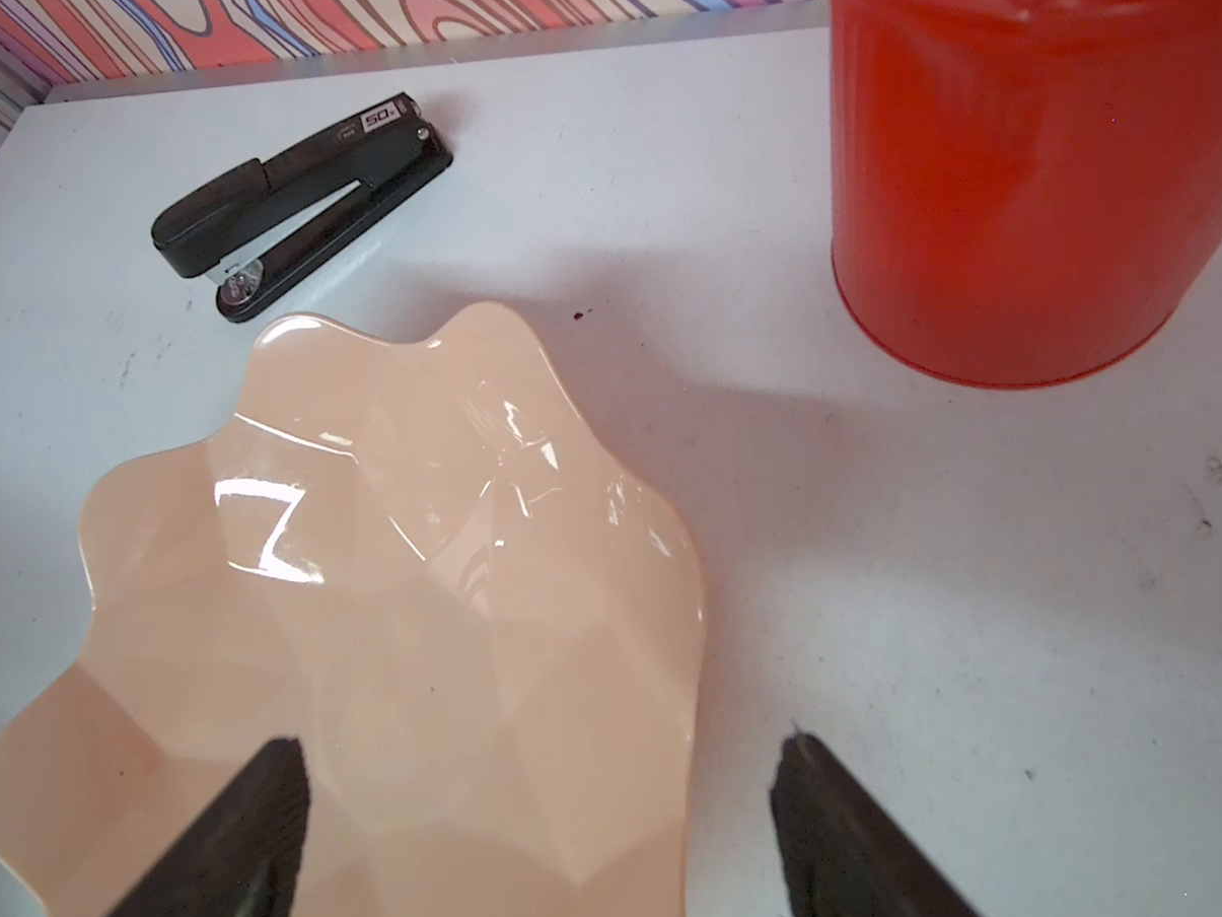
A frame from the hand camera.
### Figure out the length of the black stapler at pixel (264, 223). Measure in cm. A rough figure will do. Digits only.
14

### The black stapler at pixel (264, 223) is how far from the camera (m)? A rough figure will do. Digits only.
0.35

